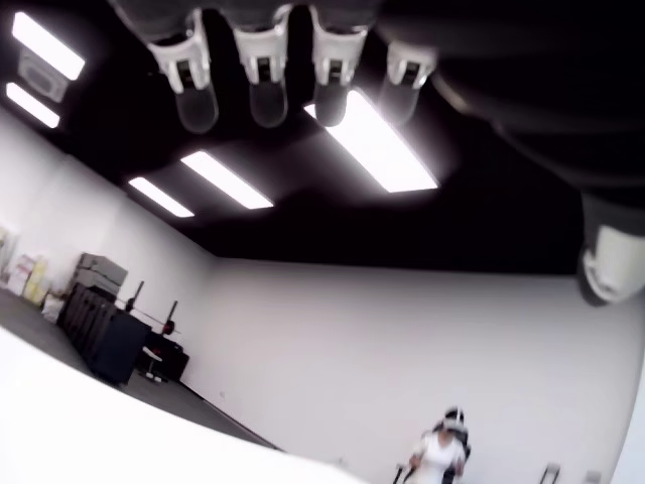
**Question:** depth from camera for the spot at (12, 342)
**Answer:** Roughly 16.8 in.

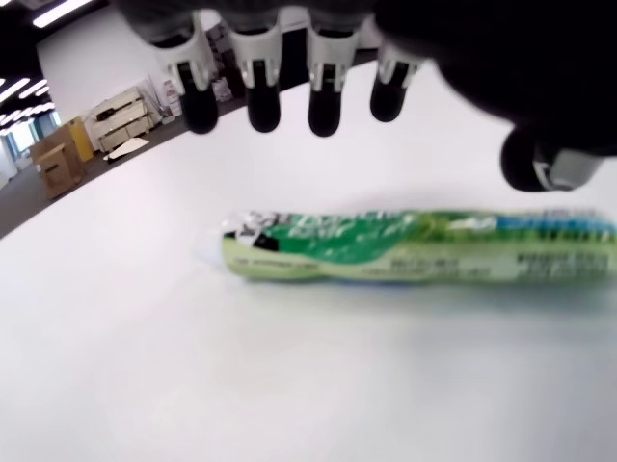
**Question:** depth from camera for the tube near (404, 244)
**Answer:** Roughly 4.7 in.

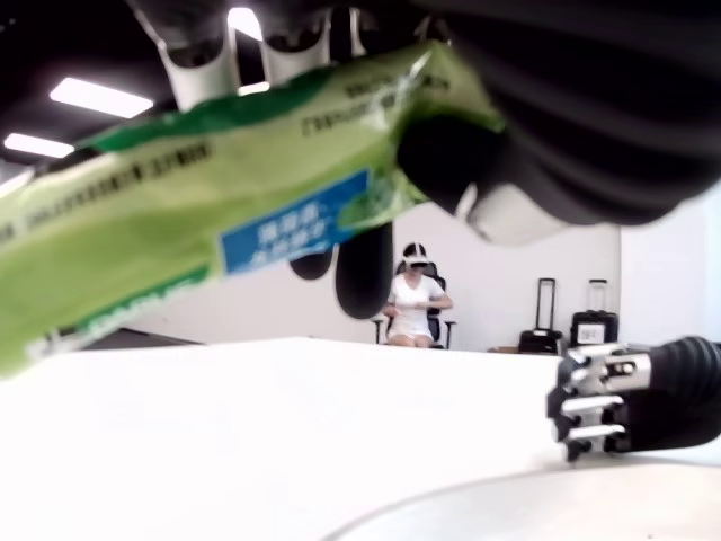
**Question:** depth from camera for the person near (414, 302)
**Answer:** Roughly 124.2 in.

